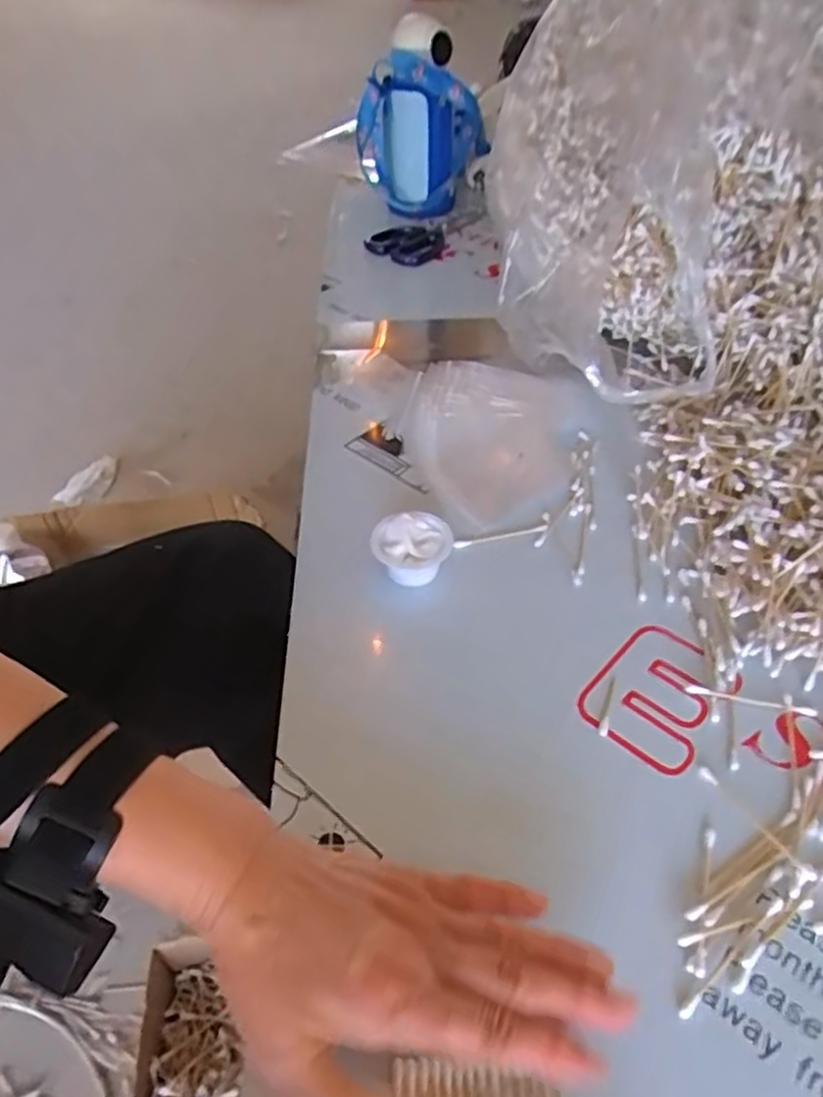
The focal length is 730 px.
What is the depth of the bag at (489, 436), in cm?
59.8
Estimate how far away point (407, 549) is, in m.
0.48
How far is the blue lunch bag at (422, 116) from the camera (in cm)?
94.6
